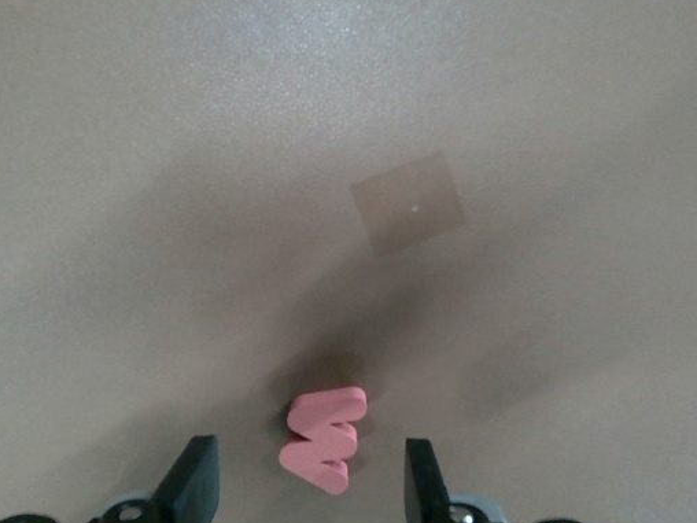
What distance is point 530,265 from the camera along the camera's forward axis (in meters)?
0.17

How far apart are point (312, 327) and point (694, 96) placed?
13.6 cm

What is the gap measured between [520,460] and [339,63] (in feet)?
0.47

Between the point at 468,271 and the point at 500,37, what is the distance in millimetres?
69

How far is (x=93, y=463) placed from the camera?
0.582 feet

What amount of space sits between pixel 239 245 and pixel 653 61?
0.14 meters

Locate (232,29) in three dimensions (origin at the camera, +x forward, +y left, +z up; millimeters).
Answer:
(151, 33, 66)

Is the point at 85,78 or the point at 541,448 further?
the point at 541,448

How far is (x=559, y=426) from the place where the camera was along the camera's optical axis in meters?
0.18

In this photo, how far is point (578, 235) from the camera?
0.17 m

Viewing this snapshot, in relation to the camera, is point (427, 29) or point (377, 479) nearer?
point (427, 29)

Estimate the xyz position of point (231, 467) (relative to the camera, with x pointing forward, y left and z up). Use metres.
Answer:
(0.180, 0.040, -0.070)

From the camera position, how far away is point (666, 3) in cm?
15.3

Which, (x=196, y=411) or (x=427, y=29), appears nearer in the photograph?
(x=427, y=29)

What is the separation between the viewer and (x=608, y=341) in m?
0.17

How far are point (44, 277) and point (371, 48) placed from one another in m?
0.12

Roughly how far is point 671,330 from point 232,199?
5.85 inches

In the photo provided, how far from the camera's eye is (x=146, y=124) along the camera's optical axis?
155mm

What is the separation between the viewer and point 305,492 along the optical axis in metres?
0.18

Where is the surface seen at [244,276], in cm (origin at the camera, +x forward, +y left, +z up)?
(16.6, 3.2, -0.5)

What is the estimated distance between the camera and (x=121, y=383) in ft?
0.56
